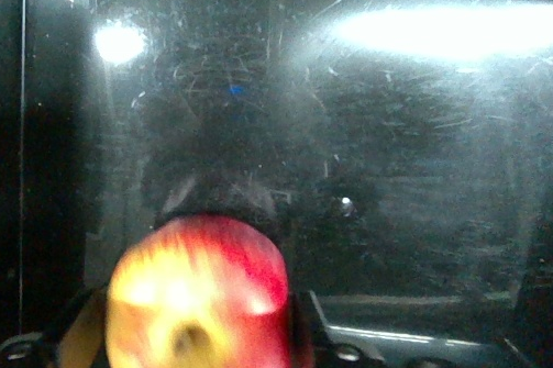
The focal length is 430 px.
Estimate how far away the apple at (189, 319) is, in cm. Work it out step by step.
Physical span ≈ 5.9 cm
Edge pixels: (107, 319), (287, 319)
Span in pixels = 287 - 107 = 180 px
Distance = focal length * physical span / span in pixels = 430 * 5.9 / 180 = 14.1 cm
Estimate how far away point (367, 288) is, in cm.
19.5
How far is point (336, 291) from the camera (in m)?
0.197
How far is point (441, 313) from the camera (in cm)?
19.5
